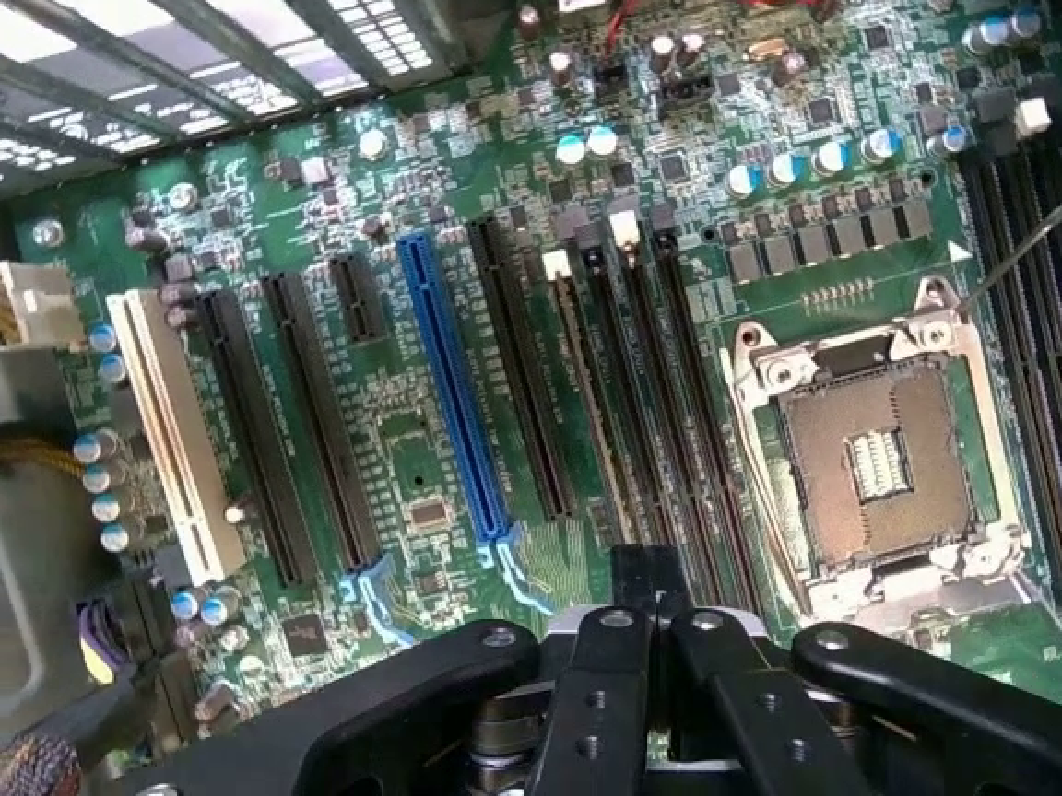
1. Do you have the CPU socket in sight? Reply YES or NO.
YES
